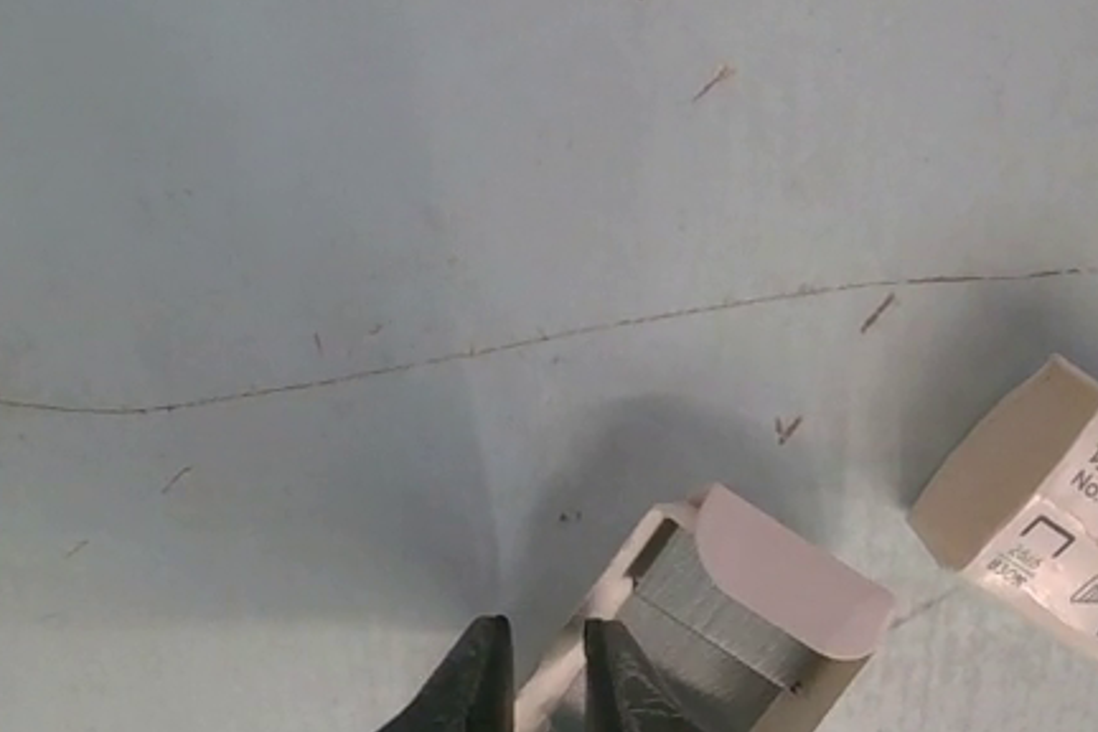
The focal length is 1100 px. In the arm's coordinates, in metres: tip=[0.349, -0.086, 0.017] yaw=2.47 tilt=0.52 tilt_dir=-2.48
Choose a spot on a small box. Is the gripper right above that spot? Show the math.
Small box: pixel (1078, 517)
Spot straight below the gripper: (539, 611)
Error right in the picture ≈ 0.068 m
Error up in the picture ≈ 0.018 m
Picture right, in the arm's axes = (cos(yaw), sin(yaw)) = (cos(2.47), sin(2.47)) = (-0.783, 0.622)
Picture up, in the arm's axes = (-sin(yaw), cos(yaw)) = (-0.622, -0.783)
Move = error right × picture right + error up × picture up = 0.068 × (-0.783, 0.622) + 0.018 × (-0.622, -0.783) = (-0.064, 0.028) m
Target = tip + move = (0.349, -0.086) + (-0.064, 0.028) = (0.285, -0.058) m
Distance to move = √((-0.064)² + 0.028²) = 0.070 m
Lined up (within 0.02 m)? 0.070 ≥ 0.02, so no
